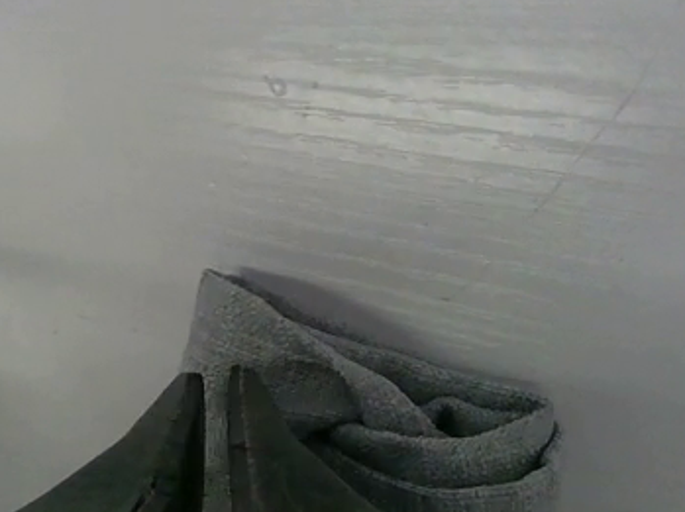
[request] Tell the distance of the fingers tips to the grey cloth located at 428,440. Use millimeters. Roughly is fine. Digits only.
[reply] 42
